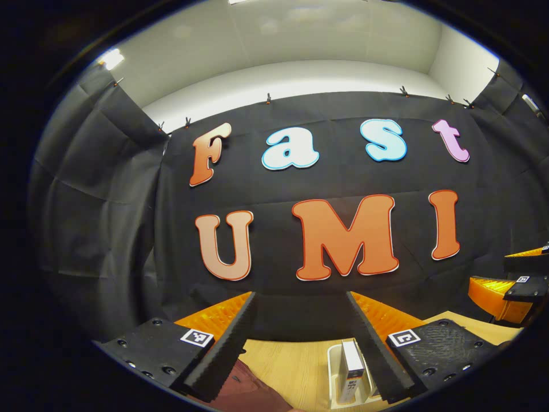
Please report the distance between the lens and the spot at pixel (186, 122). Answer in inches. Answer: 37.1
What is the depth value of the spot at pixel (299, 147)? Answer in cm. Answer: 70.5
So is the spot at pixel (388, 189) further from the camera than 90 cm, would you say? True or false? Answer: false
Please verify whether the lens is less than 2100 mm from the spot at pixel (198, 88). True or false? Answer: true
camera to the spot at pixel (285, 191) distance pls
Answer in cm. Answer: 67.9
